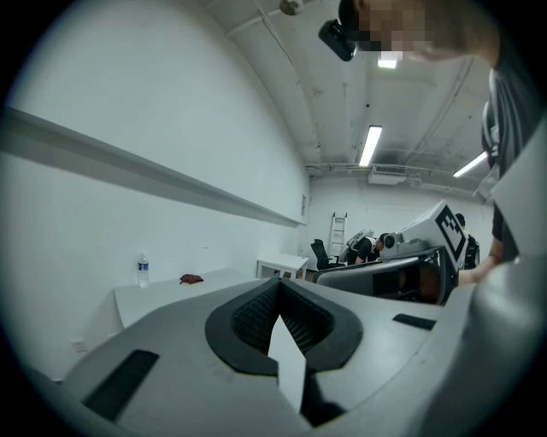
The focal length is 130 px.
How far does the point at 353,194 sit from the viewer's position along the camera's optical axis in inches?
127.20

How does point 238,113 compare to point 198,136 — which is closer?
point 198,136

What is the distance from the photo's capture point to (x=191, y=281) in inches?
28.16

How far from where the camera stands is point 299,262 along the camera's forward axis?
1718mm

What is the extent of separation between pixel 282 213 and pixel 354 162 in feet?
7.647

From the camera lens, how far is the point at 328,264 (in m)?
2.588

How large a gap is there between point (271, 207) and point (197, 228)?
89.5 cm

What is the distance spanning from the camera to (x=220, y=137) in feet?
2.534

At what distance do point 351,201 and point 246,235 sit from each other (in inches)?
122.84

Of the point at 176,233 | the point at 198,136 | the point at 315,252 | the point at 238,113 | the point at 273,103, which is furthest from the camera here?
the point at 315,252

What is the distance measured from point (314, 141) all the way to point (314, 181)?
5.875ft

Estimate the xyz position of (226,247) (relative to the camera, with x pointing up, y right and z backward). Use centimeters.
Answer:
(-27.5, -43.6, -110.2)

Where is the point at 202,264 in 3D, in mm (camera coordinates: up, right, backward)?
(-359, -554, -881)

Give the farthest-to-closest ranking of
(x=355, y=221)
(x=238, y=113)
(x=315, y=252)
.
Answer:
(x=355, y=221), (x=315, y=252), (x=238, y=113)

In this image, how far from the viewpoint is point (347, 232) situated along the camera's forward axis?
312.7 cm

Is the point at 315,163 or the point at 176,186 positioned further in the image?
the point at 315,163

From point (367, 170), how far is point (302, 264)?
9.774ft

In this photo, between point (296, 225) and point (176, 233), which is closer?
point (176, 233)

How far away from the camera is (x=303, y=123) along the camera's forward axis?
1.778 metres

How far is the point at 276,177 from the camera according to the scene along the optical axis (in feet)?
5.305

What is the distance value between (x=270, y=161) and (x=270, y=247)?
1181mm

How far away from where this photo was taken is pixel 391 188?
284.4cm

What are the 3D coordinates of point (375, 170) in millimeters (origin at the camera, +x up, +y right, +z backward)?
(1098, 2340, -2446)
